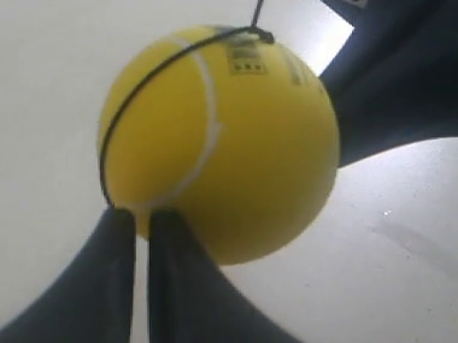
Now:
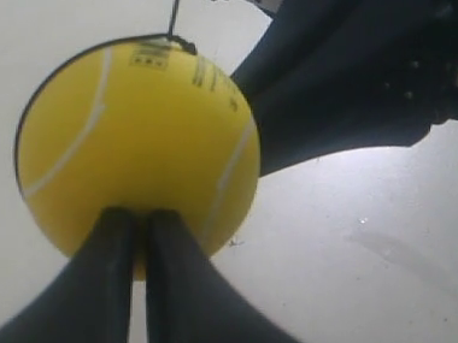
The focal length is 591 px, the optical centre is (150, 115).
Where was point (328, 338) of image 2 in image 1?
[349, 319]
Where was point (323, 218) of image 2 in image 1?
[348, 208]
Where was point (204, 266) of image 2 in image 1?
on the gripper
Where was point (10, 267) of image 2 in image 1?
[49, 234]
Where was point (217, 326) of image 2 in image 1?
on the gripper
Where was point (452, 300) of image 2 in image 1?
out of view
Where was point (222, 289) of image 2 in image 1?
on the gripper
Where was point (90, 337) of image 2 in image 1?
on the gripper
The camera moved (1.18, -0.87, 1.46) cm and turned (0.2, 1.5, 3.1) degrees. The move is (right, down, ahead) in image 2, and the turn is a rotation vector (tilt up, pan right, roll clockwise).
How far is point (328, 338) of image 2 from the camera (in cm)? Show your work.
Match in image 1: (349, 319)
Lens distortion: small
Without the rotation = (349, 319) rotated by (-0.2, -1.5, -3.1) degrees = (343, 309)
Shift in y = 309 − 338 = -29 px
Pixels from centre = 309 − 115 = 194 px
Depth = (focal length × move down − pixels from centre × move ahead) / shift = (591 × (-0.87) − 194 × 1.46) / (-29) = (-514.17 − 283.24) / (-29) = -797.41 / (-29) = 27.5 cm
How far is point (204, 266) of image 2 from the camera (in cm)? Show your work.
Match in image 1: it moves with the camera, so can't triangulate
Depth ≈ 9.2 cm
